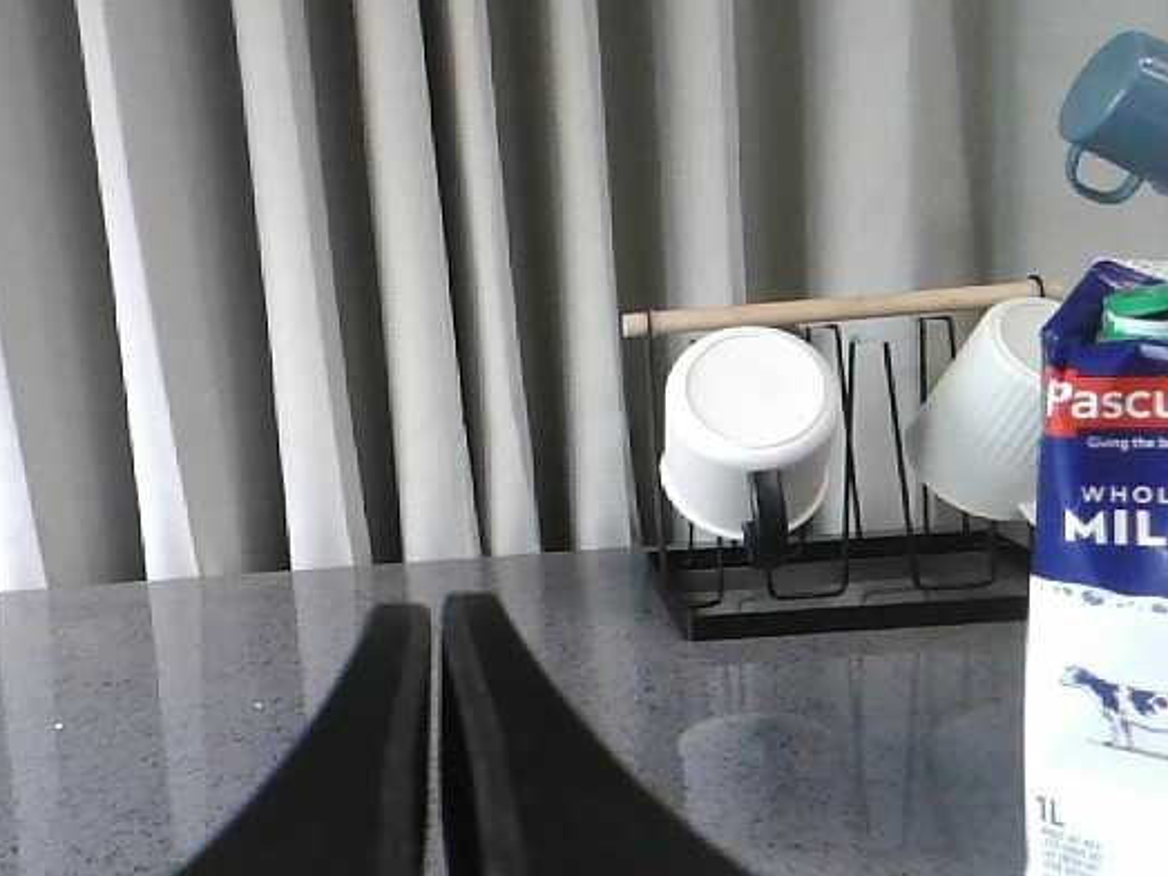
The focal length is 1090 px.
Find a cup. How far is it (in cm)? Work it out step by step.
Pixel: (974, 434)
Opposite edges: (965, 509), (988, 312)
Span in the image = sqrt((988 - 965)**2 + (509 - 312)**2) = 198 px
Real span ~ 11.0 cm
Distance = focal length * real span / span in the image = 1090 * 11.0 / 198 = 60.6 cm
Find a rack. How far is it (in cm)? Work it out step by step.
Pixel: (950, 568)
Opposite edges: (840, 299), (868, 626)
Span in the image = sqrt((868 - 840)**2 + (626 - 299)**2) = 328 px
Real span ~ 18.7 cm
Distance = focal length * real span / span in the image = 1090 * 18.7 / 328 = 62.1 cm
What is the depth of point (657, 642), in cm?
60.9
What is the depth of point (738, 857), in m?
0.397
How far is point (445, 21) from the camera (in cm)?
74.8
